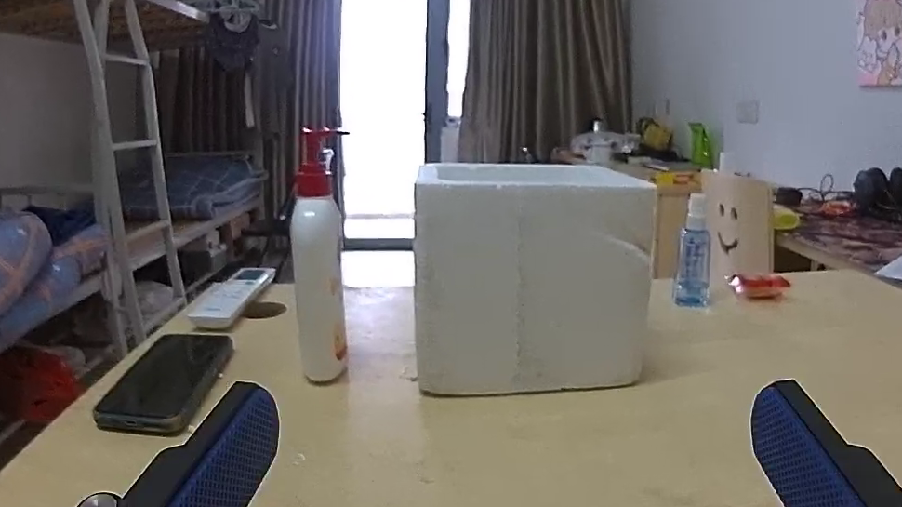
(1) Does a band rising from the image's bottom edge touch the dark phone before it touches the white lotion bottle at pixel (319, 287)?
Solution: yes
(2) After a quarter turn to the left, which edge would the white remote be closer to, the top or bottom?
Solution: bottom
(3) If the small red packet at pixel (761, 285) were put where the white lotion bottle at pixel (319, 287) is and the white lotion bottle at pixel (319, 287) where the small red packet at pixel (761, 285) is, would the white lotion bottle at pixel (319, 287) be moving away from the camera?
Solution: yes
(4) Suppose a coordinate system puts the white lotion bottle at pixel (319, 287) at a lower x than the small red packet at pixel (761, 285). Toward which image side, right or left, does x increase?
Solution: right
(5) On a mirror-reversed display of this view, which side of the white lotion bottle at pixel (319, 287) would the small red packet at pixel (761, 285) show up on, left or right?
Solution: left
(6) If the image is rotated 180 degrees, which side of the small blue spray bottle at pixel (693, 255) does the dark phone end up on: right or left?
Solution: right
